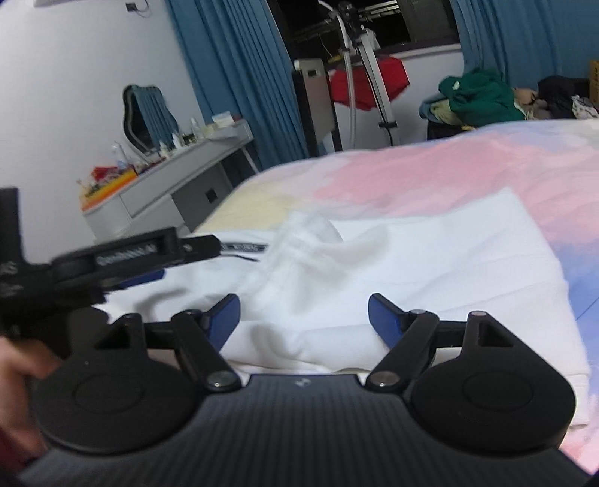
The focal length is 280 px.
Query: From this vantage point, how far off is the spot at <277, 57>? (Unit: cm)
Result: Maybe 168.9 centimeters.
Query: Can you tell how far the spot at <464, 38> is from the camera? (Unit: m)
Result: Roughly 1.160 meters.
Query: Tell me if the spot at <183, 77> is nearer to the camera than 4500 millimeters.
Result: yes
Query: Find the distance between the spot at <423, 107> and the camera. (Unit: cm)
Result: Its depth is about 136.8 centimeters.
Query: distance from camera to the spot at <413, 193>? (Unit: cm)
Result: I'd say 44.4 centimeters.
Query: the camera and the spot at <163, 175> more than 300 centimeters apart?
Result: no
